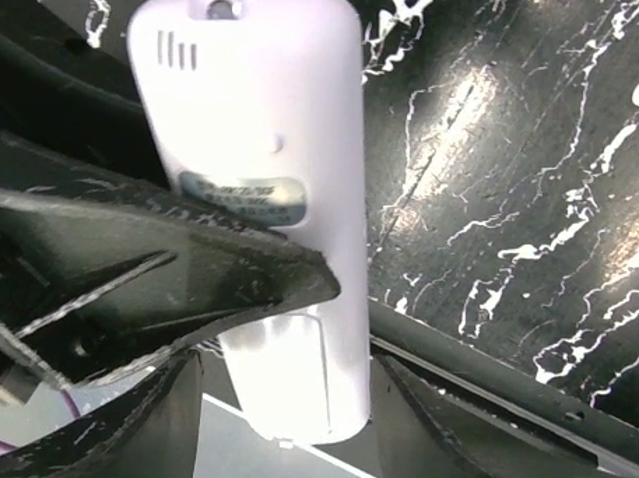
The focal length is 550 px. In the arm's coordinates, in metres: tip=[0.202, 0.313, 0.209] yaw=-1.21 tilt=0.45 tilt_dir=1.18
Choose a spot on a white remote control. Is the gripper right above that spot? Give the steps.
White remote control: pixel (246, 66)
Where the gripper would land: (286, 361)
Offset right in the picture ≈ 0.000 m
Offset up in the picture ≈ 0.080 m
Picture right, in the arm's axes = (cos(yaw), sin(yaw)) = (cos(-1.21), sin(-1.21)) = (0.353, -0.936)
Picture up, in the arm's axes = (-sin(yaw), cos(yaw)) = (0.936, 0.353)
Move = offset right · picture right + offset up · picture up = 0.000 · (0.353, -0.936) + 0.080 · (0.936, 0.353) = (0.075, 0.028) m
Goal = tip + move = (0.202, 0.313) + (0.075, 0.028) = (0.277, 0.341) m
Length of the move = √(0.075² + 0.028²) = 0.080 m
Lined up (within 0.02 m)? 0.080 ≥ 0.02, so no
